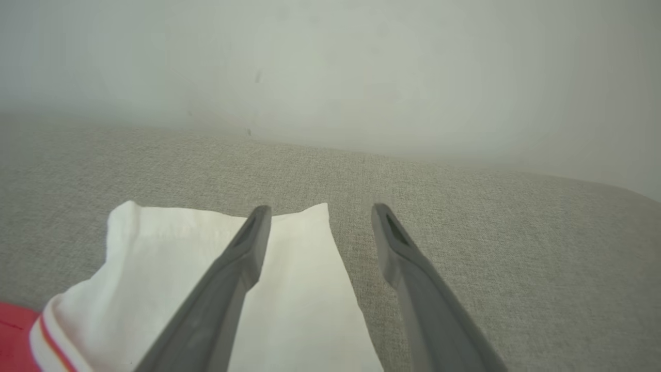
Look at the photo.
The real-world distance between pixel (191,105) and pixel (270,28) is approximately 0.173 m.
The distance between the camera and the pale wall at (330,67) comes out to 0.311 m.
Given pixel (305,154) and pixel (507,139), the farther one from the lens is pixel (507,139).
